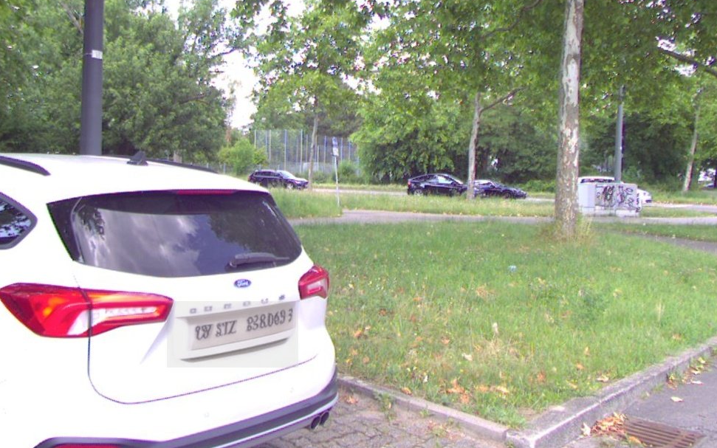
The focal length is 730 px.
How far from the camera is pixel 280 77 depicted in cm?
4083

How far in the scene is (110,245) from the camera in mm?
2843

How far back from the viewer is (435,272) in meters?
9.15

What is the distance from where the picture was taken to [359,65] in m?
43.5

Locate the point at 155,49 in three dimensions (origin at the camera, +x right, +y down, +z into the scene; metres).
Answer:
(-8.19, -6.74, 28.49)

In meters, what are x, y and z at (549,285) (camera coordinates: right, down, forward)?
(2.04, 0.63, 8.28)

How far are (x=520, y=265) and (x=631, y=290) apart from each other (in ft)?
5.89

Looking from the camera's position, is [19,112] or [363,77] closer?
[19,112]

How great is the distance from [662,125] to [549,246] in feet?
191

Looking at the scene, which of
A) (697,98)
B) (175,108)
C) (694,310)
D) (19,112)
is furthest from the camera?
(697,98)

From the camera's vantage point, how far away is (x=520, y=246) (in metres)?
12.8

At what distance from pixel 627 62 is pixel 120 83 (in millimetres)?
16456

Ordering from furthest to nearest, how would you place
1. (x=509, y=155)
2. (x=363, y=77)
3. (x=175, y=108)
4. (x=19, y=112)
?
(x=509, y=155) → (x=363, y=77) → (x=175, y=108) → (x=19, y=112)

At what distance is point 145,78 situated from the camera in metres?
24.2

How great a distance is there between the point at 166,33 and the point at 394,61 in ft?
45.3

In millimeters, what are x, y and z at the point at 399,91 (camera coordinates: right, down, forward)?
(1849, -6061, 34948)

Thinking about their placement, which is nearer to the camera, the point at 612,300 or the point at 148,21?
the point at 612,300

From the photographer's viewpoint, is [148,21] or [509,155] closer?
[148,21]

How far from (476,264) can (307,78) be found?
31305mm

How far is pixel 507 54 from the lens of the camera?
34.2 meters

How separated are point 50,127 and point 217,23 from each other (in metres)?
6.93

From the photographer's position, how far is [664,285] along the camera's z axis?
9.05 metres

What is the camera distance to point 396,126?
6469 cm
